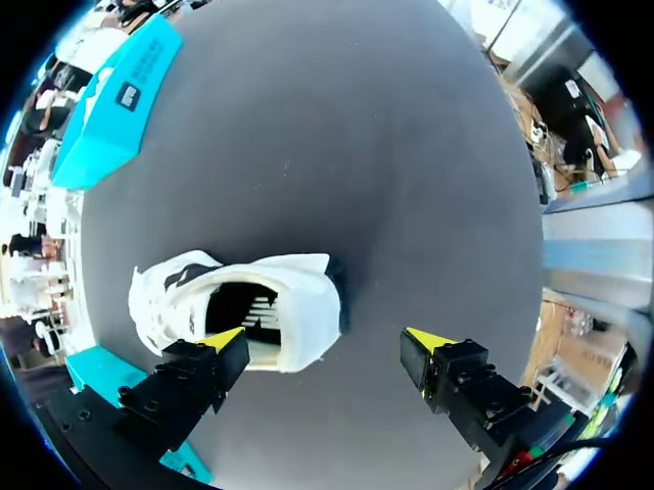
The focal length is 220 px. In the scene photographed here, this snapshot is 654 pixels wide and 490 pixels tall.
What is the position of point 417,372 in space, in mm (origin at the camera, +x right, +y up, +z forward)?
(43, -57, 83)

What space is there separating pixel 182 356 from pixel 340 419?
256 mm

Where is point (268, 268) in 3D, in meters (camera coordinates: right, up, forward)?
(-0.041, -0.014, 0.153)

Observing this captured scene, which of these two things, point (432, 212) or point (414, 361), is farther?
point (432, 212)

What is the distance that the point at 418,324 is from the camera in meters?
0.212

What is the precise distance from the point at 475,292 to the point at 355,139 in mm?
224

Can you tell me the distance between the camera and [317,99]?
0.723ft

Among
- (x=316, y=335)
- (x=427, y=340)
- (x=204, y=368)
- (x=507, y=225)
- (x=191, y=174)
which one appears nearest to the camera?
(x=204, y=368)

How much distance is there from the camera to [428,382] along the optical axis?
7.1 cm

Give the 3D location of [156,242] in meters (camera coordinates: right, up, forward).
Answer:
(-0.246, 0.011, 0.246)

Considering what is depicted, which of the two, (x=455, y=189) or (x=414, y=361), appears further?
(x=455, y=189)

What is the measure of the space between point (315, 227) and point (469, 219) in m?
0.175

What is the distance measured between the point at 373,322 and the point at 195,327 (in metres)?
0.171

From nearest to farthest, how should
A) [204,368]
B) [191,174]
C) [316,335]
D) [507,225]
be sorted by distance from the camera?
[204,368], [316,335], [507,225], [191,174]

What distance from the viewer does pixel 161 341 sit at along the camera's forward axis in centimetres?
15.0

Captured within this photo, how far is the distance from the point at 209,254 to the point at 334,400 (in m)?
0.237

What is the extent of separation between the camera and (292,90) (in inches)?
8.80

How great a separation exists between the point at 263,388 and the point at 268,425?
0.256ft

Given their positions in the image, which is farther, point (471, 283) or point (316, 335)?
point (471, 283)

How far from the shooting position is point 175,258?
0.725ft

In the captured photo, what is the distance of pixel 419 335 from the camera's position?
0.093 metres

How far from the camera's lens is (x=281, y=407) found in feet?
0.753

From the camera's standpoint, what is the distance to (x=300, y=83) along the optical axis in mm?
222
